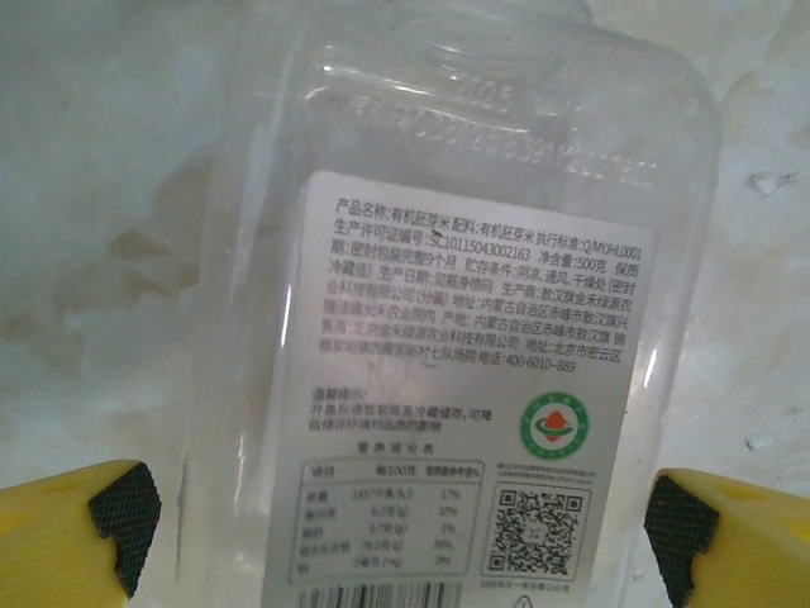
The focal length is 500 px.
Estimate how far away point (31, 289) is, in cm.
12.6
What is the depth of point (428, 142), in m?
0.129
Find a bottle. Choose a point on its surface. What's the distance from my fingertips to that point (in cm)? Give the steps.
Where the fingertips would meet: pixel (400, 490), depth ≈ 9.4 cm
Bottle: pixel (504, 132), depth ≈ 13.1 cm
Forward = object depth − fingertip depth = 13.1 − 9.4 = 3.7 cm
Right of the fingertips ≈ 2.8 cm
Down from the fingertips ≈ -8.1 cm
Total distance = √(forward² + right² + down²) = √(3.7² + 2.8² + (-8.1)²) = 9.3 cm
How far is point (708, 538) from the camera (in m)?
0.077
